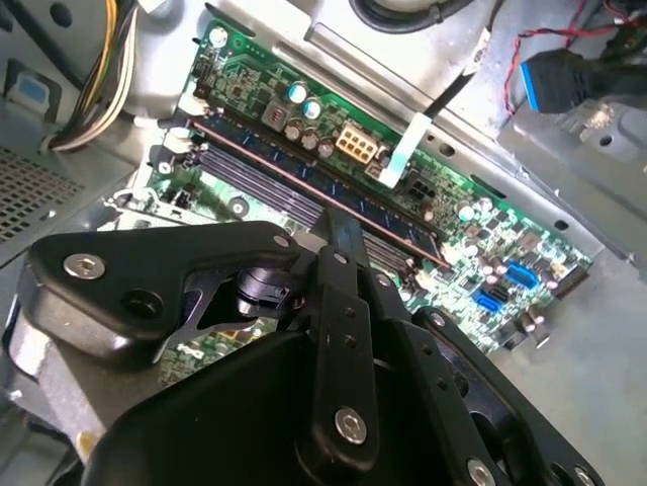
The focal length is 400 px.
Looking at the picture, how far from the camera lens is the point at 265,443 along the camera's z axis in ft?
0.202

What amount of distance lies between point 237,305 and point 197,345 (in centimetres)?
19.0

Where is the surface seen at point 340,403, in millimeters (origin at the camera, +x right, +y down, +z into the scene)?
(3, 27, 66)

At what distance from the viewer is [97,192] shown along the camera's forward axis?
0.623 ft

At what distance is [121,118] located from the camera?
0.208 metres

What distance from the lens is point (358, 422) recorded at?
64mm

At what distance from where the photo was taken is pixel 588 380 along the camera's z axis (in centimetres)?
20.7

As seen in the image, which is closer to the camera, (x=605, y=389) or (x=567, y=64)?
(x=567, y=64)

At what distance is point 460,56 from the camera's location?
193 millimetres

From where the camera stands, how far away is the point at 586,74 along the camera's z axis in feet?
0.450

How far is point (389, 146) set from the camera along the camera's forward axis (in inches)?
7.80

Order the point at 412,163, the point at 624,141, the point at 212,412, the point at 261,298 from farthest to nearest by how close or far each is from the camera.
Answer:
the point at 412,163 → the point at 624,141 → the point at 261,298 → the point at 212,412

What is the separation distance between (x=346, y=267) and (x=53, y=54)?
191 millimetres

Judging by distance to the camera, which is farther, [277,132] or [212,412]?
[277,132]

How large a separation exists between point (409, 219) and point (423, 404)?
15.0 cm

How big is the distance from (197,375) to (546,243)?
21.7 cm

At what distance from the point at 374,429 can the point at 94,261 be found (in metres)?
0.057

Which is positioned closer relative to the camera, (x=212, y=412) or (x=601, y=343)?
(x=212, y=412)

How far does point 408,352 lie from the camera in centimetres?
8.7

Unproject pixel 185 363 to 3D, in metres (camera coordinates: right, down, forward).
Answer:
(-0.099, 0.088, 0.287)

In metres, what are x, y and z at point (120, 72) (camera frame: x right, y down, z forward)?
(-0.098, -0.083, 0.193)

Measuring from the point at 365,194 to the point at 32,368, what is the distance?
6.38 inches

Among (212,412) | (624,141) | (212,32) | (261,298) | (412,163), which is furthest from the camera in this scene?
(412,163)
